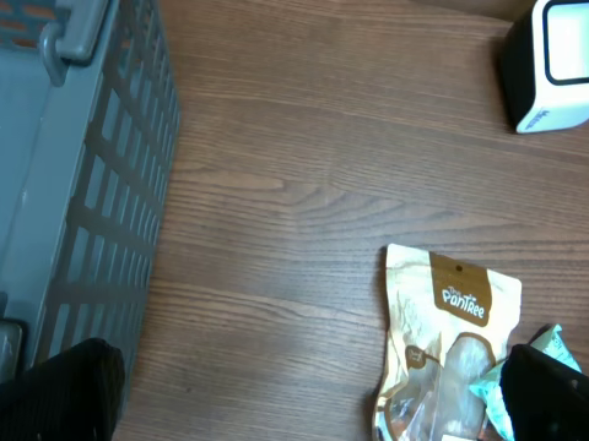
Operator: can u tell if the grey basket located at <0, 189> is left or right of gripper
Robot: Left
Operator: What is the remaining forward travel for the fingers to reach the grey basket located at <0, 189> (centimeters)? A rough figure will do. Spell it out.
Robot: Twenty-eight centimetres
